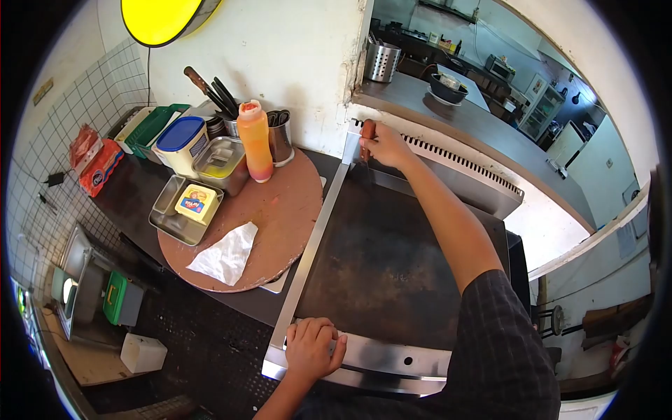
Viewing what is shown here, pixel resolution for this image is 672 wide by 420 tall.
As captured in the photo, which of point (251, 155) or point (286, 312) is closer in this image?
point (286, 312)

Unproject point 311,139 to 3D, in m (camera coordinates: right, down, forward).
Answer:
(-0.088, -0.280, 0.726)

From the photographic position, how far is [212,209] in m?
0.570

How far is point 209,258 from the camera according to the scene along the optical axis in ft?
1.655

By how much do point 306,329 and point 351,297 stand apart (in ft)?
0.469

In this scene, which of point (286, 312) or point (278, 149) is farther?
point (278, 149)

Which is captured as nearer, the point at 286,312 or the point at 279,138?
the point at 286,312

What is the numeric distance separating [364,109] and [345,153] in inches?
5.79

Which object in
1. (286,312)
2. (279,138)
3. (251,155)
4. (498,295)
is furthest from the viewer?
(279,138)

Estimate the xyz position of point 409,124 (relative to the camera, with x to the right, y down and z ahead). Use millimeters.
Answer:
(216, -277, 559)

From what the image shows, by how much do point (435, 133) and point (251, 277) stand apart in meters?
0.660

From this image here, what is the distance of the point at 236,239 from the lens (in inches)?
21.07

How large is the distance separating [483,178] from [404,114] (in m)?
0.296

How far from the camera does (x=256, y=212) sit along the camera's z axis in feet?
2.001

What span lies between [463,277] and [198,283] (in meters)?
0.619

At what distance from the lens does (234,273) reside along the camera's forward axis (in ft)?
1.664

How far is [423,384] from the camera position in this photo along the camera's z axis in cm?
34.2

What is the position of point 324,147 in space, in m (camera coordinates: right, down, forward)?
(-0.040, -0.256, 0.741)

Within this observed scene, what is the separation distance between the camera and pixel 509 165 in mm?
507

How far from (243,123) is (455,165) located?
56.2cm

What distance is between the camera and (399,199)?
587 mm

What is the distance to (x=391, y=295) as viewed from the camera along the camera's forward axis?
464mm

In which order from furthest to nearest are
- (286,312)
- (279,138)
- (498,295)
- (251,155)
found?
1. (279,138)
2. (251,155)
3. (286,312)
4. (498,295)
